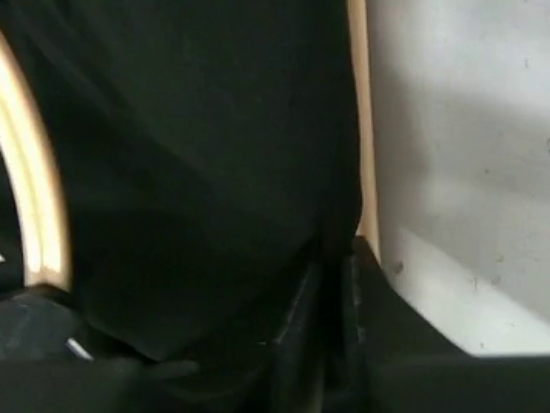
What's the depth of the point at column 230, row 105 in this frame? Depth: 15.3 cm.
What depth does the camera see the point at column 188, row 111 at? Estimated at 16.1 cm.
Depth to the point at column 68, row 156, please. It's roughly 18.7 cm from the lens.
